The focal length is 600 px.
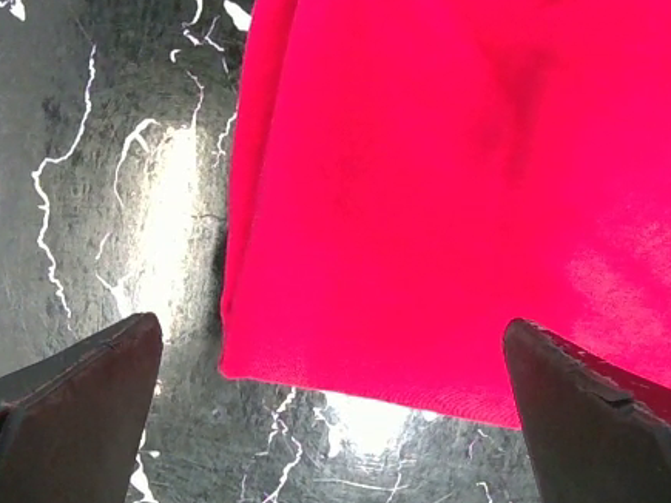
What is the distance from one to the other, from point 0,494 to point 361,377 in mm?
109

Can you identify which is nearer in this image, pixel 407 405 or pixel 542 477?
pixel 542 477

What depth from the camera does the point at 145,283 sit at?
18.6 cm

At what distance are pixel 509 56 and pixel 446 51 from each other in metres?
0.017

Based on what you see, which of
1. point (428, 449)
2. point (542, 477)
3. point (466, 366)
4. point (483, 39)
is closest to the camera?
point (542, 477)

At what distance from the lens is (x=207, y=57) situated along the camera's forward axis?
17.3 centimetres

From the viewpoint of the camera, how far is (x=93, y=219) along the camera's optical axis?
7.17 inches

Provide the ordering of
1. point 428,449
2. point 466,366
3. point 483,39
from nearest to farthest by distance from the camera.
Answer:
1. point 483,39
2. point 466,366
3. point 428,449

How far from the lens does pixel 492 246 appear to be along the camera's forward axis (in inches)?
6.54

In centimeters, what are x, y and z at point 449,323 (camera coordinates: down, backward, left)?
(2.1, -17.2, -3.3)

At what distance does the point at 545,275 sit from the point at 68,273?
0.466 ft

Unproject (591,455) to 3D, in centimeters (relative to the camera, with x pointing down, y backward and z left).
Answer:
(3.5, -10.2, -4.4)

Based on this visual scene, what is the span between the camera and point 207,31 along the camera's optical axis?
171mm

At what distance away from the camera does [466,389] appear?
0.176 metres

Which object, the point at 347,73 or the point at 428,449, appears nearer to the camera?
the point at 347,73

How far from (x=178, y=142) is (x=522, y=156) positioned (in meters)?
0.098

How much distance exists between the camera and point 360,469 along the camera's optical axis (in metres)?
0.199

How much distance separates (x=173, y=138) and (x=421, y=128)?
0.073 m

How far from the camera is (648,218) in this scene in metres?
0.162

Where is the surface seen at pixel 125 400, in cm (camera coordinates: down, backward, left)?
(3.1, -12.7, 4.4)

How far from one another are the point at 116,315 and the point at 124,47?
80 millimetres

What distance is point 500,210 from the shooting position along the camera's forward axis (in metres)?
0.164

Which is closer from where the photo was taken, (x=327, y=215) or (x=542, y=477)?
(x=542, y=477)
